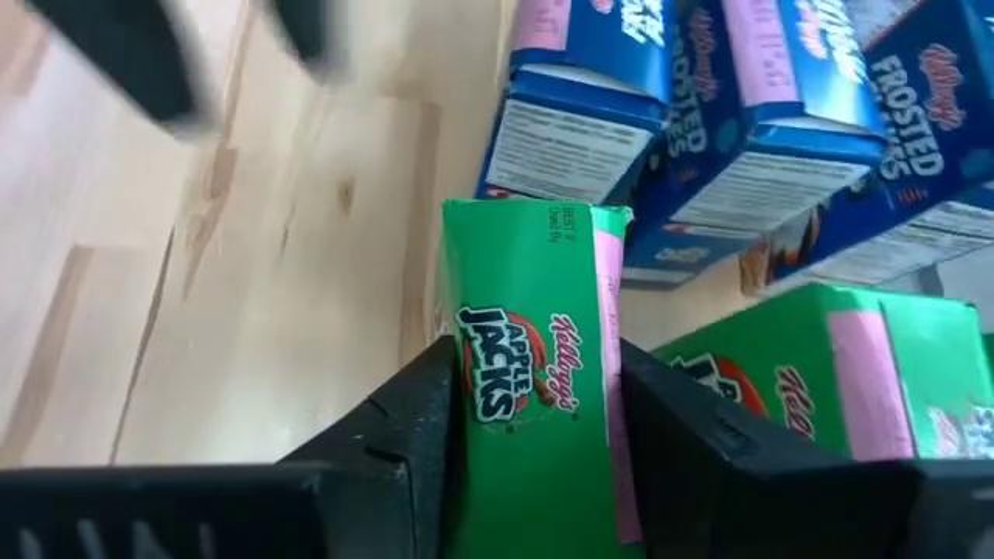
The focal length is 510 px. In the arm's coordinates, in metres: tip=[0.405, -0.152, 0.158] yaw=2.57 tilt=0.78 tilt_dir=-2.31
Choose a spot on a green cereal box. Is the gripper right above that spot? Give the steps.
Green cereal box: pixel (536, 365)
Spot straight below the gripper: (544, 362)
Error right in the picture: about -0.007 m
Error up in the picture: about -0.006 m
Picture right, in the arm's axes = (cos(yaw), sin(yaw)) = (cos(2.57), sin(2.57)) = (-0.841, 0.541)
Picture up, in the arm's axes = (-sin(yaw), cos(yaw)) = (-0.541, -0.841)
Move = error right * picture right + error up * picture up = -0.007 * (-0.841, 0.541) + (-0.006) * (-0.541, -0.841) = (0.009, 0.001) m
Target = tip + move = (0.405, -0.152) + (0.009, 0.001) = (0.414, -0.151) m
Length of the move = sqrt(0.009^2 + 0.001^2) = 0.009 m
Lined up (within 0.02 m)? 0.009 < 0.02, so yes
